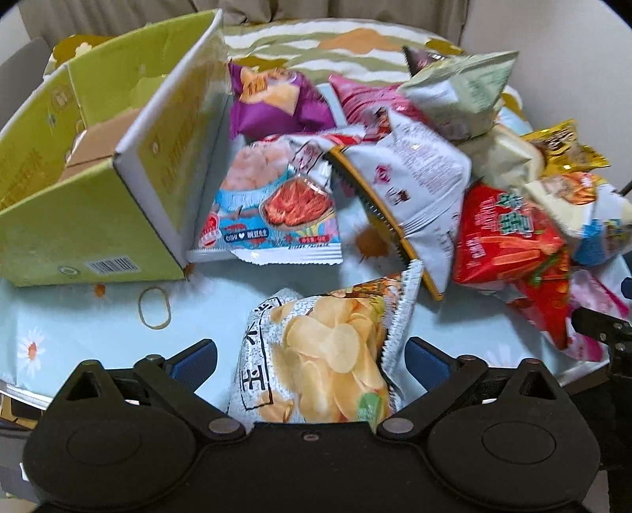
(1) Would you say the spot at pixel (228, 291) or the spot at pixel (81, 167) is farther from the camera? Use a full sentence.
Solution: Checking the spot at pixel (228, 291) against the spot at pixel (81, 167), the farther from the camera turns out to be the spot at pixel (81, 167).
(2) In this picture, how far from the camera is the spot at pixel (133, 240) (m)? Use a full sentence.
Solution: From the lens, the spot at pixel (133, 240) is about 0.157 metres away.
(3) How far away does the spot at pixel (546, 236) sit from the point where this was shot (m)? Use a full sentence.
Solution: The distance between the lens and the spot at pixel (546, 236) is 0.139 metres.
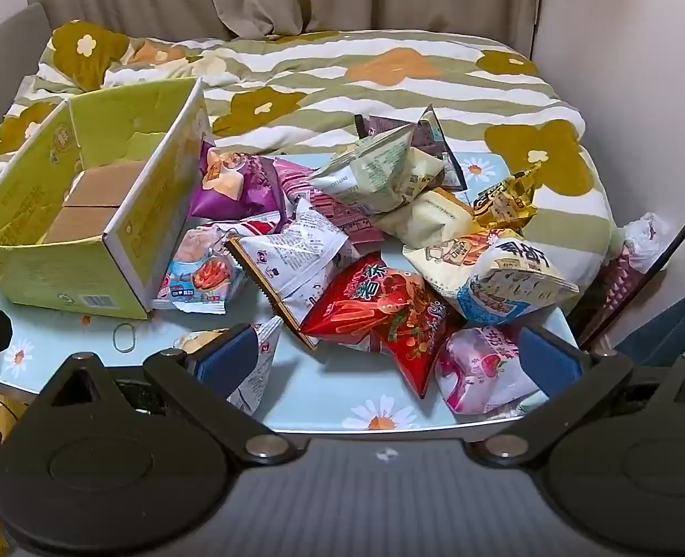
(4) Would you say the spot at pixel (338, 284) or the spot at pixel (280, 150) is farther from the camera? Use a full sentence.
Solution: Checking the spot at pixel (338, 284) against the spot at pixel (280, 150), the farther from the camera turns out to be the spot at pixel (280, 150).
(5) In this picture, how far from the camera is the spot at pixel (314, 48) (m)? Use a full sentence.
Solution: From the lens, the spot at pixel (314, 48) is about 1.124 metres away.
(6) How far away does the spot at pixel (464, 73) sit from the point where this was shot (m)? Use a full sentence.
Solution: The distance between the lens and the spot at pixel (464, 73) is 1.018 metres.
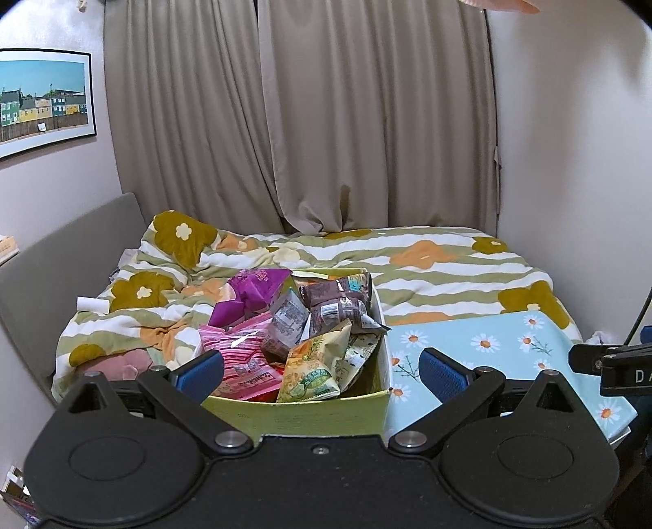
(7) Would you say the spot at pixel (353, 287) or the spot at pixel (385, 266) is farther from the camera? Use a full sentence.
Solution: Checking the spot at pixel (353, 287) against the spot at pixel (385, 266), the farther from the camera turns out to be the spot at pixel (385, 266).
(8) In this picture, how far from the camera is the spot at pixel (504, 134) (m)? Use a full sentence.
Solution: From the lens, the spot at pixel (504, 134) is about 1.250 metres away.
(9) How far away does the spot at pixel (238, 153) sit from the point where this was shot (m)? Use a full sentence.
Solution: The distance between the lens and the spot at pixel (238, 153) is 1.419 metres.
